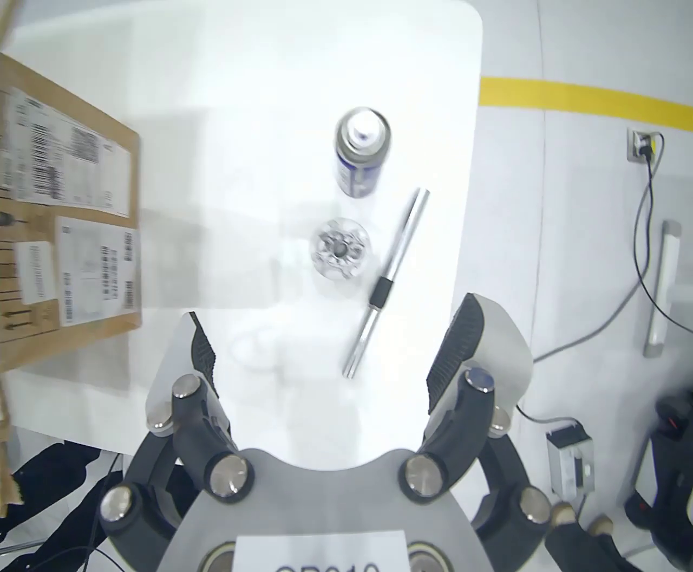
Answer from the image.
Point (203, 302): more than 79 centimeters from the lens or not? no
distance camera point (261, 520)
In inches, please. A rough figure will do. ~2 inches
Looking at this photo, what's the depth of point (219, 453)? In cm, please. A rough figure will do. ~6 centimeters
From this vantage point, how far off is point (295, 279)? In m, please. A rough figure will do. ~0.31 meters
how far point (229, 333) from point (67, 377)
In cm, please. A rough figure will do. ~25 centimeters
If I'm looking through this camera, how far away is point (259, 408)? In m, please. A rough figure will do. ~0.33 meters
